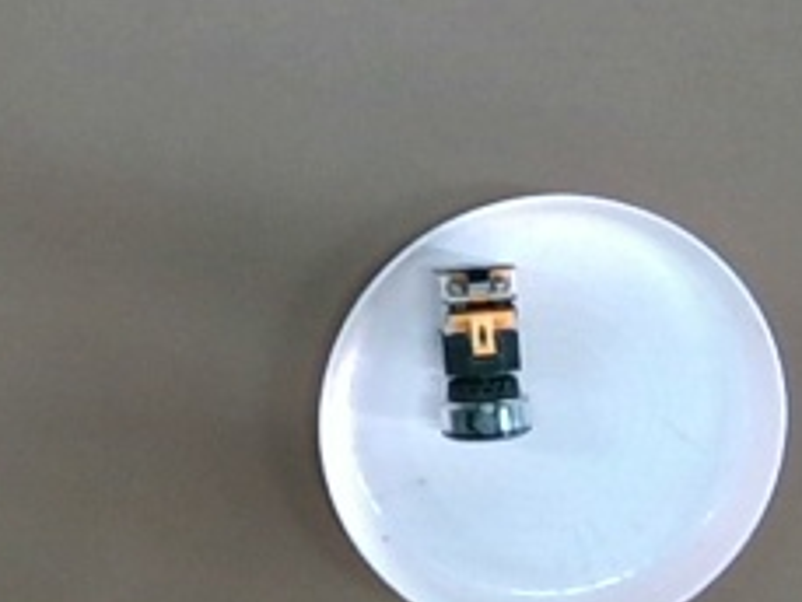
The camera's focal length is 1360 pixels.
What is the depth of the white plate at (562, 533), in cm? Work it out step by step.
Physical span: about 18.5 cm
Edge pixels: (391, 582), (715, 257)
Span in pixels = sqrt((715 - 391)^2 + (582 - 257)^2) = 459 px
Depth = focal length * physical span / span in pixels = 1360 * 18.5 / 459 = 54.8 cm
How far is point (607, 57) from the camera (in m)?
0.536
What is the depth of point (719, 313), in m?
0.541
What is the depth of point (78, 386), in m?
0.556
